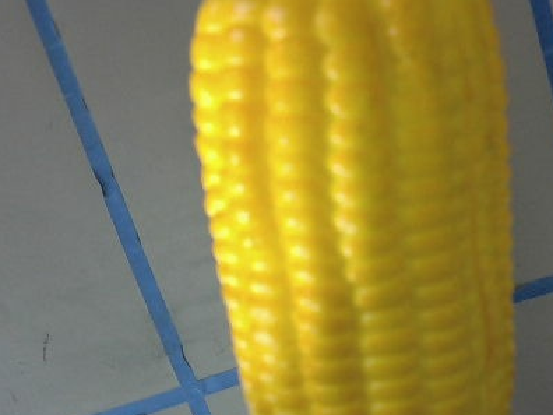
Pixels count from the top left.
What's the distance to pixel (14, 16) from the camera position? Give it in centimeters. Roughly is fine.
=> The camera is separated from pixel (14, 16) by 34 centimeters.
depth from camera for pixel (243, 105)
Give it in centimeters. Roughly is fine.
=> The estimated depth of pixel (243, 105) from the camera is 9 centimeters.
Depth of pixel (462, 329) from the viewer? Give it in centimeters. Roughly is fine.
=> Measured from the camera, pixel (462, 329) is 10 centimeters away.
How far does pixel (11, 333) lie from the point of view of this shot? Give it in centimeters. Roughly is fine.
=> From the viewpoint of this photo, pixel (11, 333) is 37 centimeters away.
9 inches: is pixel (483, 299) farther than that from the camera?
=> Nope
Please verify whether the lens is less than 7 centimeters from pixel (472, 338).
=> Nope
